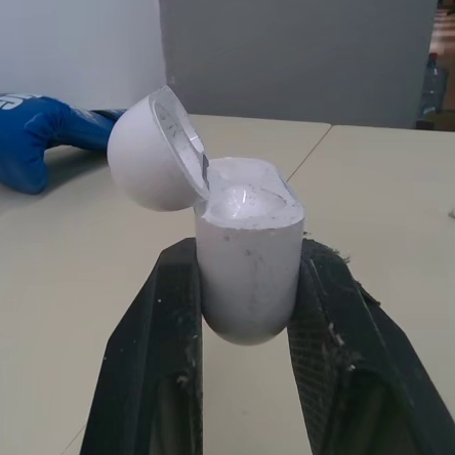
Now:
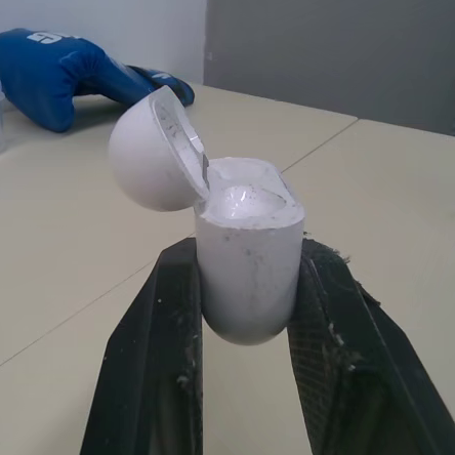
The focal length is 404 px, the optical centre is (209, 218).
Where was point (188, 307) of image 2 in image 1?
on the gripper
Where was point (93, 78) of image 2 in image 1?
[62, 135]
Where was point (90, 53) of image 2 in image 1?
[55, 112]
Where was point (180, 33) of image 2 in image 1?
[140, 65]
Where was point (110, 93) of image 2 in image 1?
[80, 144]
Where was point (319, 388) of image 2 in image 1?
on the gripper
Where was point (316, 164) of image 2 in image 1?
[301, 186]
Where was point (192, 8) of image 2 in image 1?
[147, 38]
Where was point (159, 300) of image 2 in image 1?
on the gripper
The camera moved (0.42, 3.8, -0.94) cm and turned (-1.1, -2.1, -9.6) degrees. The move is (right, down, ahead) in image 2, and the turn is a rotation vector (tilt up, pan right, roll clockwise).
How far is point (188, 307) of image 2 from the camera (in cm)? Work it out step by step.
Match in image 1: it moves with the camera, so can't triangulate
Depth ≈ 6.6 cm
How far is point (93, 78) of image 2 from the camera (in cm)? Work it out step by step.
Match in image 1: (62, 135)
Lens distortion: small
Without the rotation = (62, 135) rotated by (1.1, 2.1, 9.6) degrees = (94, 106)
Disparity in y = 106 - 78 = 28 px
Pixels from centre = 106 - 218 = -112 px
Depth = (focal length * move down - pixels from centre * move ahead) / disparity = (404 * 3.8 - (-112) * (-0.94)) / 28 = (1535.2 - 105.28) / 28 = 1429.92 / 28 = 51.1 cm
